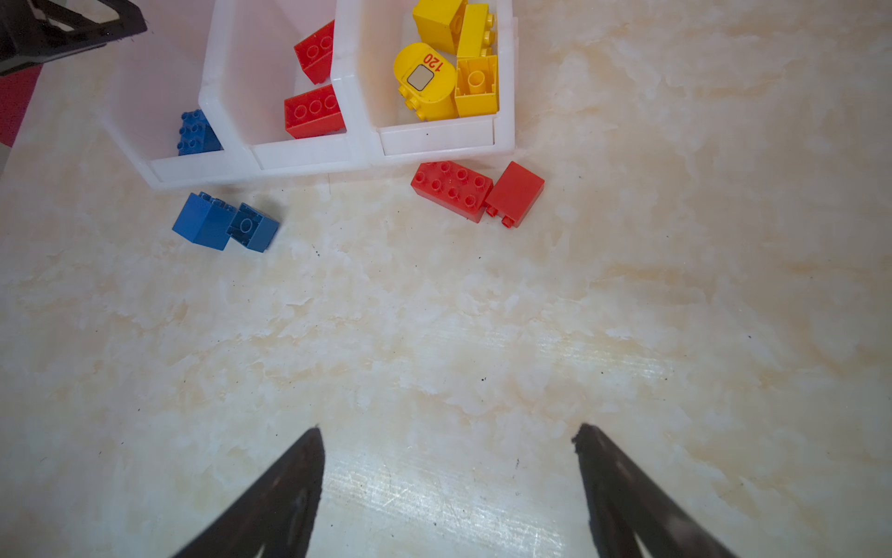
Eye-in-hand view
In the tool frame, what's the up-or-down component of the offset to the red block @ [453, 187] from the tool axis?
3.2cm up
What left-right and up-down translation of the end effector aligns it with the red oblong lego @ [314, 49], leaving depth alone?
13.5cm left, 13.4cm up
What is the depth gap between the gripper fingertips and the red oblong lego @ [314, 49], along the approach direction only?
about 30.5cm
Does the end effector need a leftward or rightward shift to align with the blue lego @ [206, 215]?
left
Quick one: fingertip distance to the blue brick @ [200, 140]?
about 38.5cm
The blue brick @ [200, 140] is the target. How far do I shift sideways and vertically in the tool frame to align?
25.9cm left, 5.7cm up
